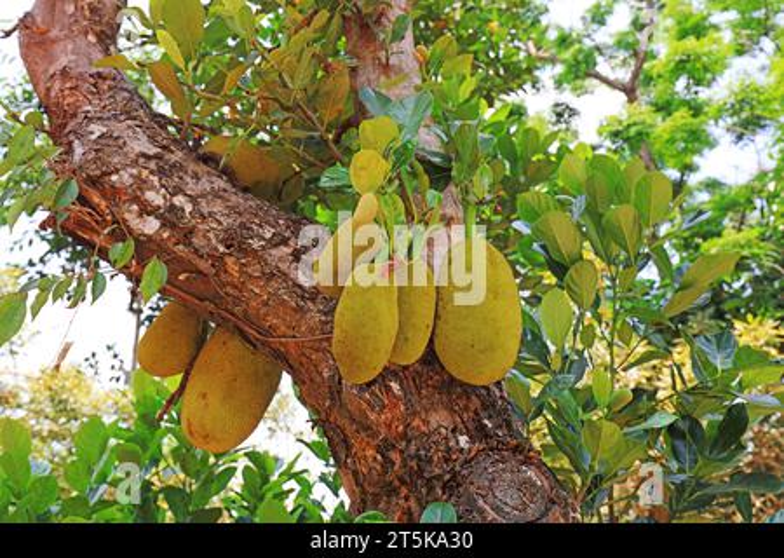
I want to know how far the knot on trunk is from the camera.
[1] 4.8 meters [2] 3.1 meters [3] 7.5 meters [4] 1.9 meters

[2] 3.1 meters

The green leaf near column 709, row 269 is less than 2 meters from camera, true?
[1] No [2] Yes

[1] No

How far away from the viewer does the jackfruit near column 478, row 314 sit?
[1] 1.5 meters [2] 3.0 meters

[2] 3.0 meters

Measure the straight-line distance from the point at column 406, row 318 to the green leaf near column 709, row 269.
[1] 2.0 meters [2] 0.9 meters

[2] 0.9 meters

